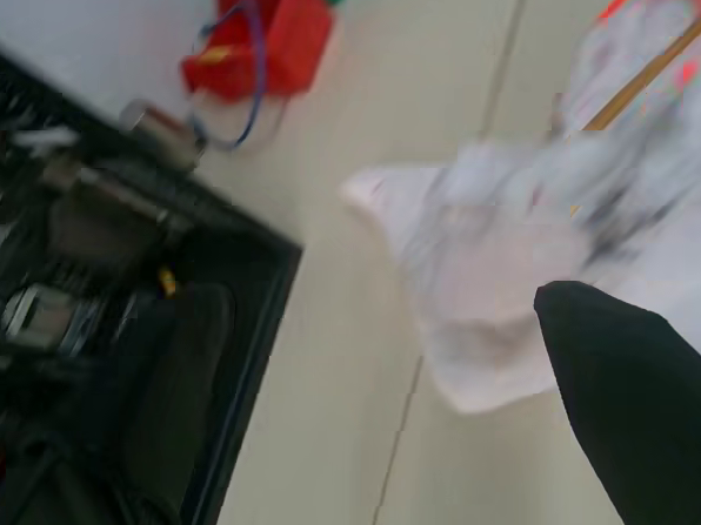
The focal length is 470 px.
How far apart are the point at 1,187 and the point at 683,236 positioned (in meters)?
0.44

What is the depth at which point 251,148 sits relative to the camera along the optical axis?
1.733 ft

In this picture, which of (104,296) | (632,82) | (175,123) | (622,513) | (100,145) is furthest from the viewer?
(175,123)

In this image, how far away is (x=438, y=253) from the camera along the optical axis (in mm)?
350

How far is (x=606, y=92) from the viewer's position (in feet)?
1.07

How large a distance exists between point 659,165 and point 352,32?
1.157ft

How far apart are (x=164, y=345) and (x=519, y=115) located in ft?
1.14

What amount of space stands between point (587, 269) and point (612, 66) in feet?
0.52

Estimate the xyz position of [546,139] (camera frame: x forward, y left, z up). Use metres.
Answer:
(0.338, -0.141, 0.089)

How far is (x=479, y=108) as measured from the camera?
381 millimetres

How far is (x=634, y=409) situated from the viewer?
0.227 feet

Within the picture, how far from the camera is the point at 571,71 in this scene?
1.143ft

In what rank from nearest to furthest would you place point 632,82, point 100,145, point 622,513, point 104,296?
1. point 622,513
2. point 100,145
3. point 632,82
4. point 104,296

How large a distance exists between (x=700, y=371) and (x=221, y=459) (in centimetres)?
37.4

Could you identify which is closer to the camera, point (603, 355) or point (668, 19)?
point (603, 355)

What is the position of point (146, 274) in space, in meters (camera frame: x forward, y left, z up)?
(0.441, 0.195, -0.011)

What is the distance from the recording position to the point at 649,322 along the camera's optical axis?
0.08 metres

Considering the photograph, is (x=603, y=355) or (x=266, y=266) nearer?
(x=603, y=355)

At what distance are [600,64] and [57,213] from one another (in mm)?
426

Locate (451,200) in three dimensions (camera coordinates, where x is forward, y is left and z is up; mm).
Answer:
(360, -77, 48)

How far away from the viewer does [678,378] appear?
0.06 meters

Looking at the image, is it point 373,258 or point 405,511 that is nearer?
point 405,511

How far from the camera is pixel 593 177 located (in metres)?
0.30
